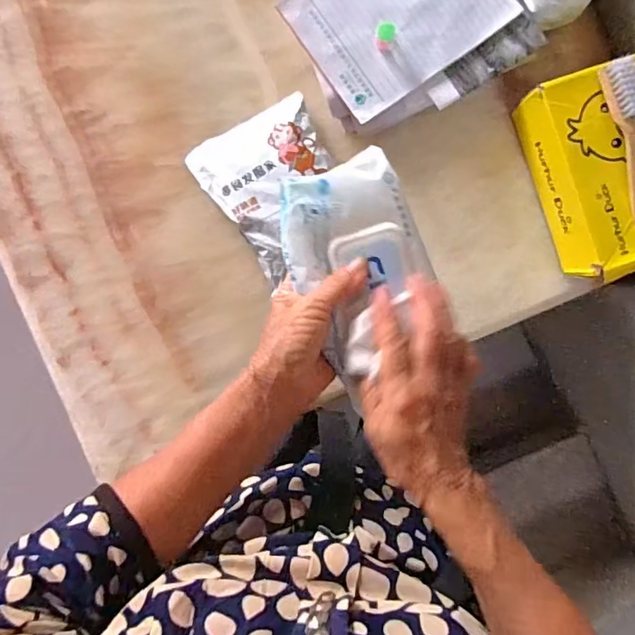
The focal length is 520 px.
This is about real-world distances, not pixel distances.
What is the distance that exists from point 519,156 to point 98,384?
65.2 centimetres

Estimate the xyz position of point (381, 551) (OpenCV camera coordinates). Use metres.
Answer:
(0.046, 0.164, 0.374)

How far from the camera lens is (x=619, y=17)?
642 millimetres

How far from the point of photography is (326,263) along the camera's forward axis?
1.280 ft

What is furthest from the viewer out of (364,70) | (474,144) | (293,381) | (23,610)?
(474,144)

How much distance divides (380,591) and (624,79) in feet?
1.96

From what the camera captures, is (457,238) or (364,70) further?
(457,238)

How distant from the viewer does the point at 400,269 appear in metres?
0.40

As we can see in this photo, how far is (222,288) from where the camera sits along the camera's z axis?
0.69m

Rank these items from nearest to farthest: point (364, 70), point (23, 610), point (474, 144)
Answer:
1. point (23, 610)
2. point (364, 70)
3. point (474, 144)

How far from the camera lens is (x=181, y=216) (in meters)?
0.69

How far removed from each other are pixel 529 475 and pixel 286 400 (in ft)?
3.19

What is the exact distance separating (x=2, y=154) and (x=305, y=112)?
384 mm

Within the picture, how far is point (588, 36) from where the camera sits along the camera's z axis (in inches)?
26.76

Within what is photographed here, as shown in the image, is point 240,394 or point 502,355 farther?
point 502,355

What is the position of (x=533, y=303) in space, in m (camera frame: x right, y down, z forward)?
(0.308, -0.021, 0.707)

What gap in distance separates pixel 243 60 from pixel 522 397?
918 mm

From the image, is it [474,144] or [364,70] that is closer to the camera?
[364,70]

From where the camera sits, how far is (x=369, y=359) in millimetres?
373

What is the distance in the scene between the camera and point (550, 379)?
1.12 meters

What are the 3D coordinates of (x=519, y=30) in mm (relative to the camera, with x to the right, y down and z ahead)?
(263, -373, 625)

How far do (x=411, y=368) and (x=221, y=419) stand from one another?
13.3cm

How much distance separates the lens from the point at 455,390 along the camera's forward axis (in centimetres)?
37.1
